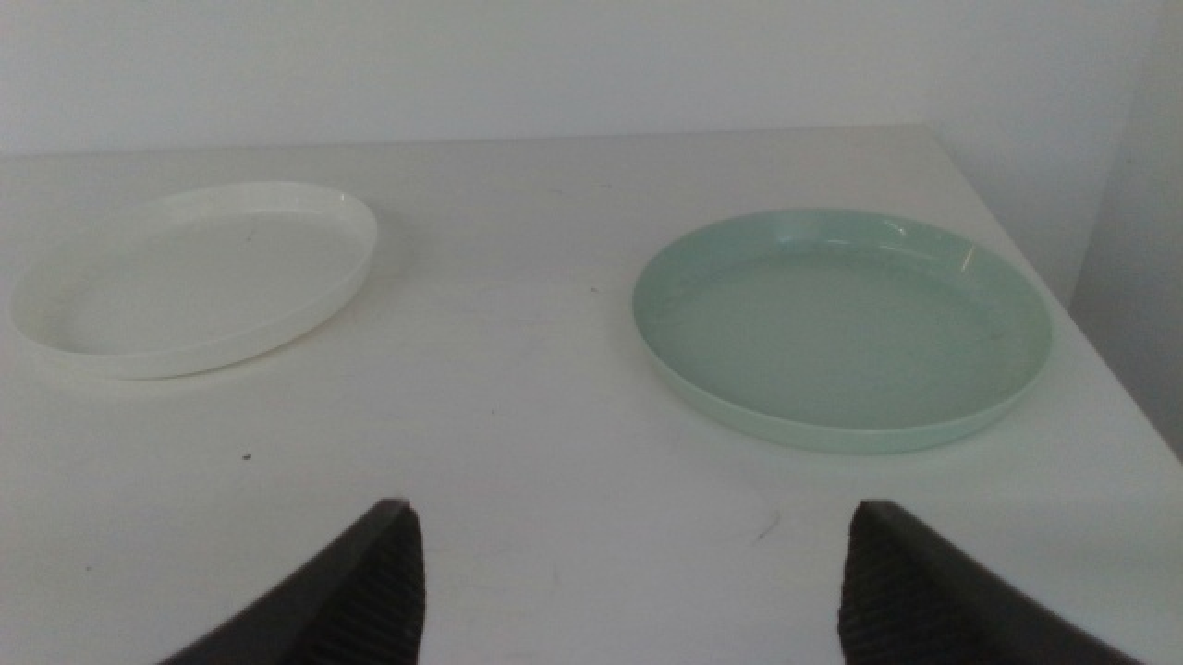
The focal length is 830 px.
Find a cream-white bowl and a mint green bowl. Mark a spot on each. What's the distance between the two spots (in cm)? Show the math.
Cream-white bowl: pixel (195, 278), depth ≈ 47.1 cm
Mint green bowl: pixel (841, 327), depth ≈ 40.3 cm
Offset across the image ≈ 34.4 cm
Depth offset = 47.1 - 40.3 = 6.8 cm
Distance = √(offset across the image² + depth offset²) = √(34.4² + 6.8²) = 35.1 cm
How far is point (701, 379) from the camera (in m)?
0.378
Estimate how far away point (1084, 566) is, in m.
0.286
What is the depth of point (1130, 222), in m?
0.596
